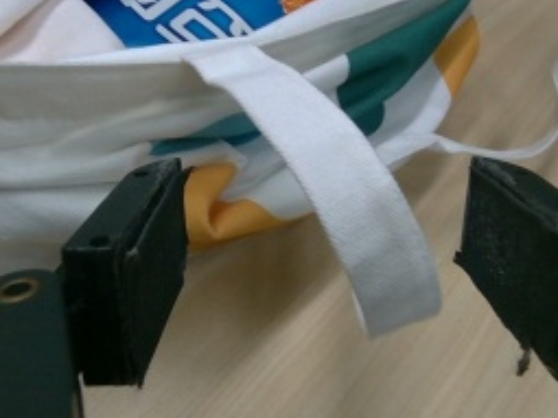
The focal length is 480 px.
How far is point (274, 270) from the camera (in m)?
0.231
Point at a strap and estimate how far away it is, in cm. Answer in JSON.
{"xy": [340, 178], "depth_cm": 11.9}
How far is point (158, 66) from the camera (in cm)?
15.4
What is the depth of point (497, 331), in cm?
23.0
